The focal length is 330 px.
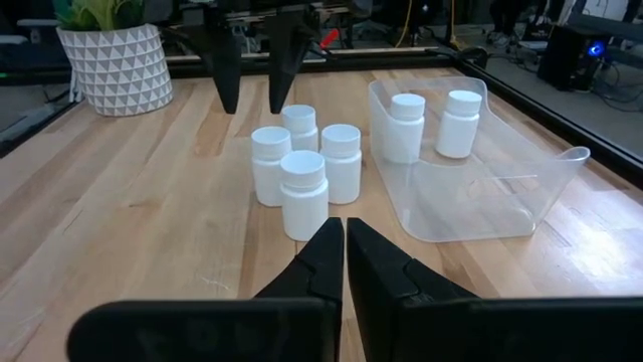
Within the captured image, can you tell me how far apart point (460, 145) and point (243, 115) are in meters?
0.33

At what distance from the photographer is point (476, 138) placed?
0.39m

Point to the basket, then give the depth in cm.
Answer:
(502, 196), 24.7 cm

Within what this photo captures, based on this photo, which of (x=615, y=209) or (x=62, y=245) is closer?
(x=62, y=245)

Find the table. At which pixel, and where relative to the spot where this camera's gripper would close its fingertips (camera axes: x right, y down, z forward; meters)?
(122, 221), offset (-0.198, 0.021, 0.199)

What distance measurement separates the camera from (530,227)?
27.4cm

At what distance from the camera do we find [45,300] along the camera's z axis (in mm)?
236

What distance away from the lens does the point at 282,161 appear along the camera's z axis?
0.26 meters

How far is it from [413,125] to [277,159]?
0.15 metres

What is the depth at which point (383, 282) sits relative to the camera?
0.215 ft

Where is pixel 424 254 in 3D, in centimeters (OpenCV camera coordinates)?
(8.6, 6.2, 26.9)

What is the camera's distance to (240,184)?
35.9 centimetres

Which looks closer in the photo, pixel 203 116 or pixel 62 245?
pixel 62 245

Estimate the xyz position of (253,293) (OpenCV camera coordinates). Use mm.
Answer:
(-49, 83, 239)

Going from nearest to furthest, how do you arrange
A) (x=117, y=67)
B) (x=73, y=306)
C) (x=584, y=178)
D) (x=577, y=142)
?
1. (x=73, y=306)
2. (x=584, y=178)
3. (x=577, y=142)
4. (x=117, y=67)

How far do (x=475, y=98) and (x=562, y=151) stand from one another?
0.513 feet

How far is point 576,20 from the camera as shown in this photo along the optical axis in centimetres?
327.2

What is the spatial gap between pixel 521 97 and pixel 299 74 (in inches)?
16.62

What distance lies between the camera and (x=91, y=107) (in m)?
0.52
